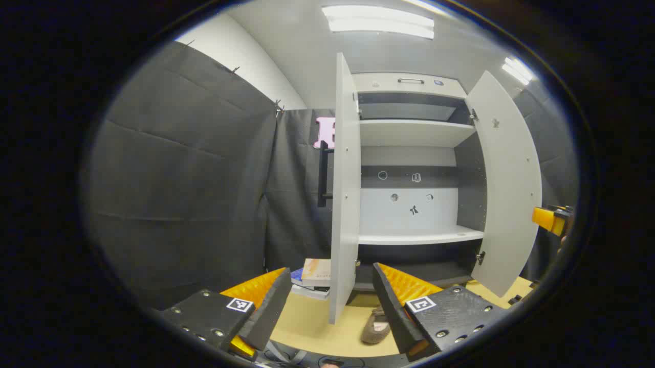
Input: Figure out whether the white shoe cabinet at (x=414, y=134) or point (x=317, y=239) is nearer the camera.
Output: the white shoe cabinet at (x=414, y=134)
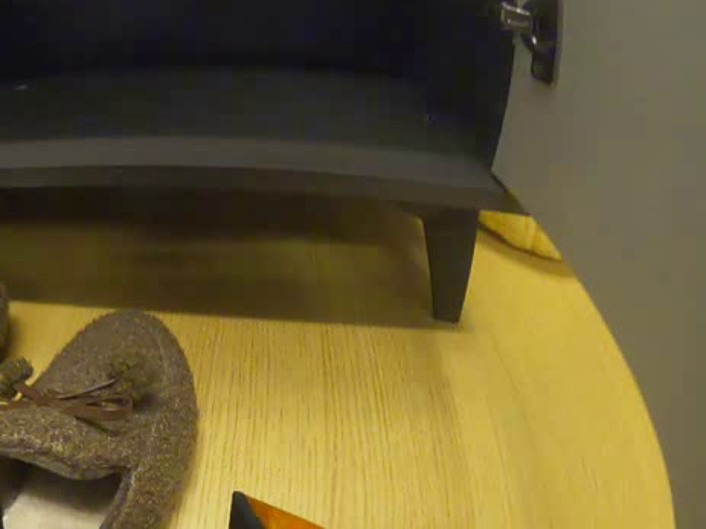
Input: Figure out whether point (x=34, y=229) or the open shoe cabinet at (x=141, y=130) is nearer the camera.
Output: the open shoe cabinet at (x=141, y=130)
